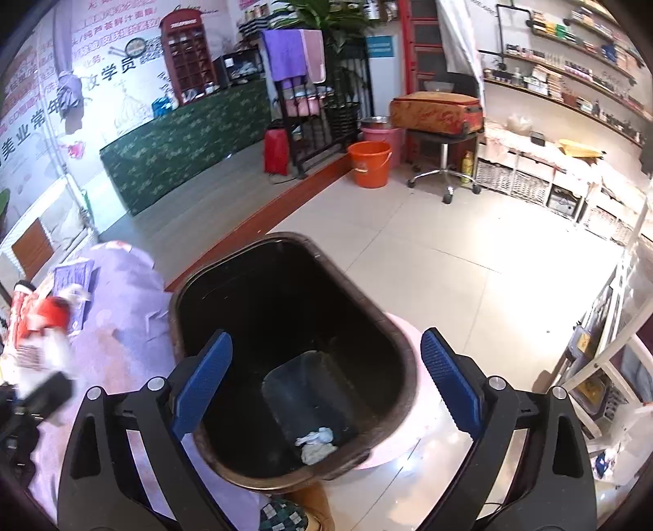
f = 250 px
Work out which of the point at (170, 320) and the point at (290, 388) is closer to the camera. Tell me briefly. Closer: the point at (170, 320)
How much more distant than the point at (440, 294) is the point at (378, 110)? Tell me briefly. 97.0 cm farther.
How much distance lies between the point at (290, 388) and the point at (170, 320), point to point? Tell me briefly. The distance is about 29.6 cm.
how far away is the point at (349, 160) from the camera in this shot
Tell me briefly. About 180.5 cm.
